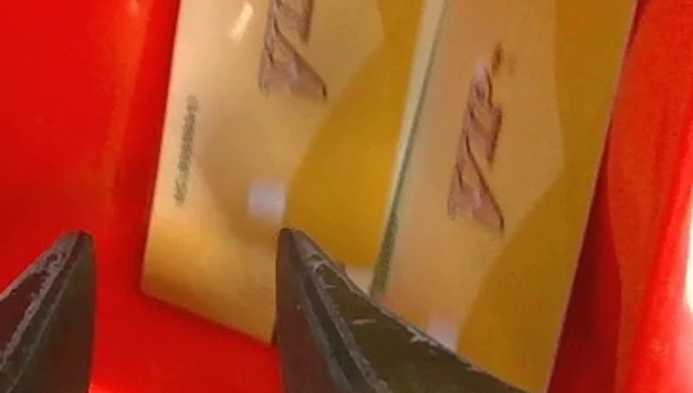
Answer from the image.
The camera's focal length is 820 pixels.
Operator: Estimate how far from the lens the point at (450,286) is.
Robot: 16.7cm
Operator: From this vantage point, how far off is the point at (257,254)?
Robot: 18.1cm
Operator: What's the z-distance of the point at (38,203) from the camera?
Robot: 15.3cm
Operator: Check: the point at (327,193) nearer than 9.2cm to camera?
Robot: no
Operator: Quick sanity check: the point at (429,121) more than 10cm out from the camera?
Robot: yes
